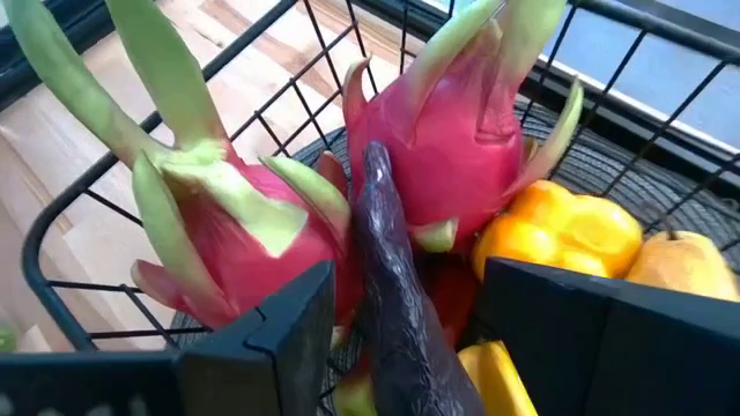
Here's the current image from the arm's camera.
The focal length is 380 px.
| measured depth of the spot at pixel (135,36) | 110 millimetres |
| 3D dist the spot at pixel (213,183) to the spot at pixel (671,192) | 271 millimetres |
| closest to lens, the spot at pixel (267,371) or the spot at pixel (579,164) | The spot at pixel (267,371) |
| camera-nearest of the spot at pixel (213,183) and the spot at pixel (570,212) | The spot at pixel (213,183) |
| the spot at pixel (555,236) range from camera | 165 millimetres |
